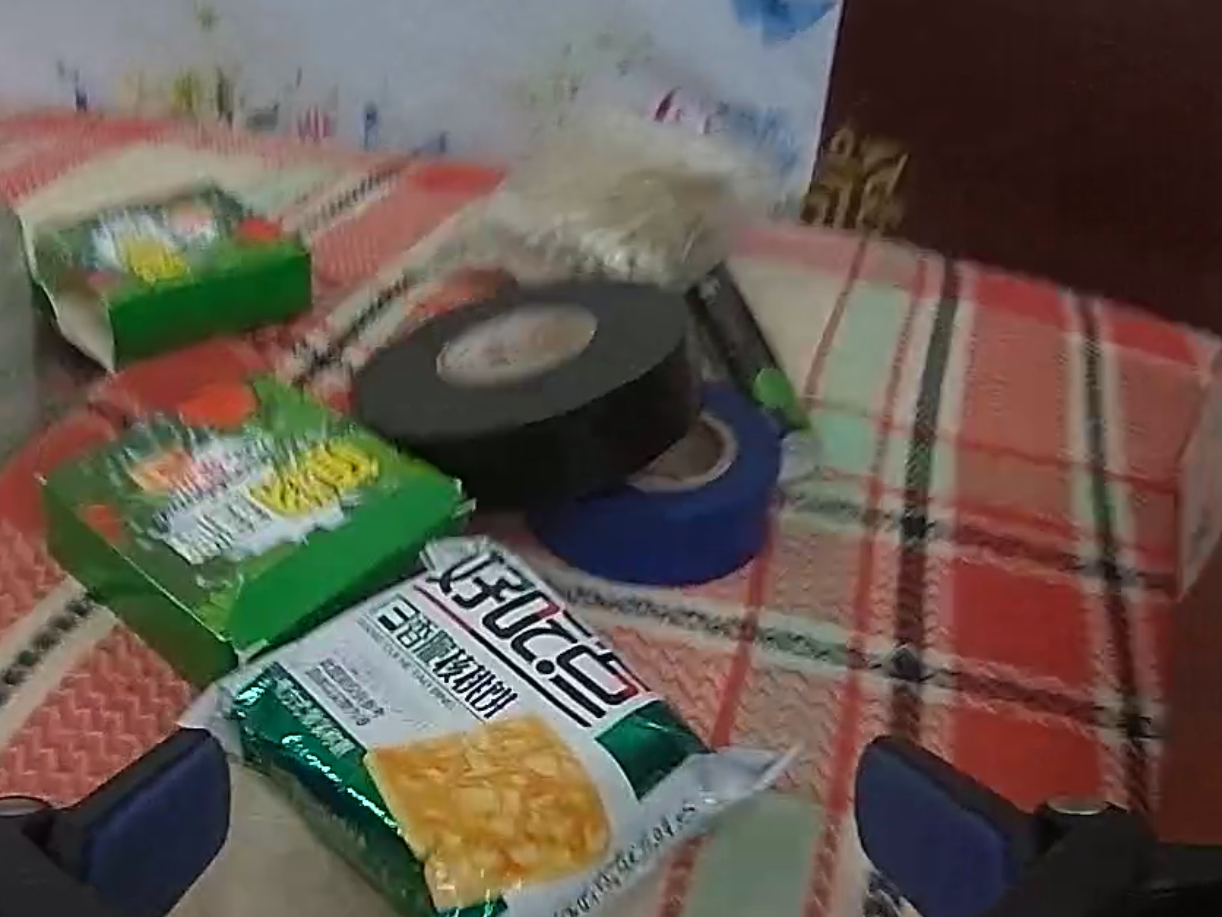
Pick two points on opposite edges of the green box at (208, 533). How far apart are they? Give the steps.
True span ≈ 6.2 cm
Edge pixels: (98, 598), (375, 437)
Apparent span = √((375 - 98)² + (598 - 437)²) = 320 px
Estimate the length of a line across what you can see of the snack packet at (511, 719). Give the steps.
True span ≈ 5.0 cm
Edge pixels: (347, 858), (604, 641)
Apparent span = √((604 - 347)² + (858 - 641)²) = 336 px
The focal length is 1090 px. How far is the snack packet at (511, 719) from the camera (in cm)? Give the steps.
Depth = focal length × true span / apparent span = 1090 × 5.0 / 336 = 16.2 cm
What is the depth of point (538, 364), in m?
0.222
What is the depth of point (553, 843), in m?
0.141
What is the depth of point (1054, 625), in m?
0.217
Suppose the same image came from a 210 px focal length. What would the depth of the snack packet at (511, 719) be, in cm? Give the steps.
Depth = focal length × true span / apparent span = 210 × 5.0 / 336 = 3.1 cm
